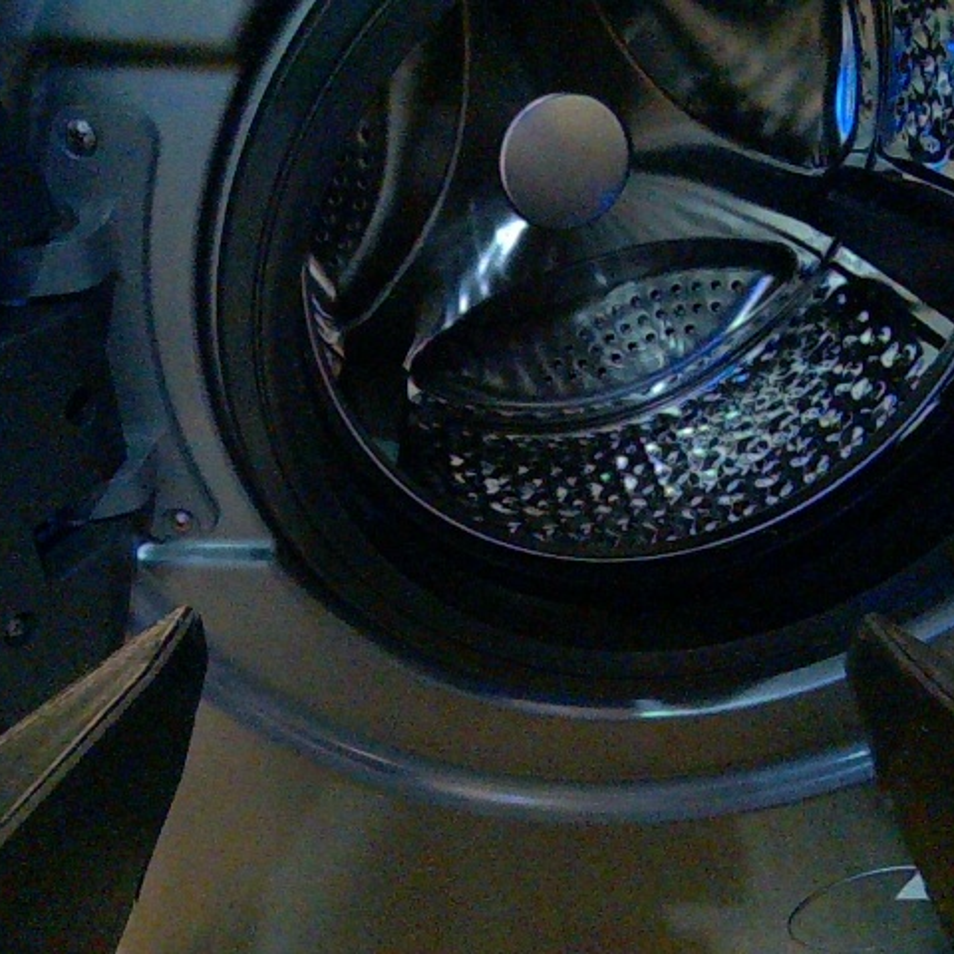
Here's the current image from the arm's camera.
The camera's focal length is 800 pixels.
The estimated width of the cream round hub at (565, 159) is 11.0 cm.
The Euclidean distance from the cream round hub at (565, 159) to the perforated steel drum at (666, 378) measures 21.9 cm.
In this image, the depth of the perforated steel drum at (666, 378) is roughly 74.6 cm.
In this image, the depth of the cream round hub at (565, 159) is roughly 66.0 cm.
